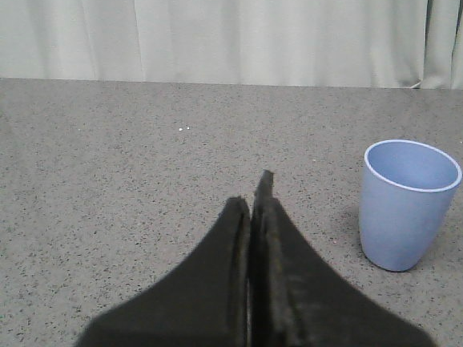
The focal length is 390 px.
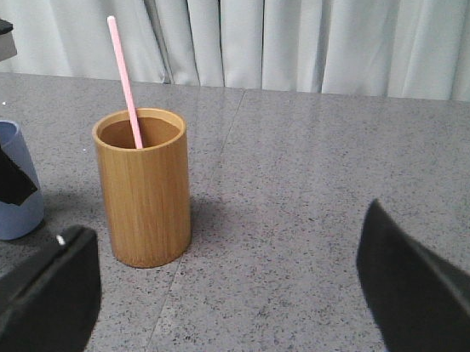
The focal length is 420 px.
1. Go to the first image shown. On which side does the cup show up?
Right
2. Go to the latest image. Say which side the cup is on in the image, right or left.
Left
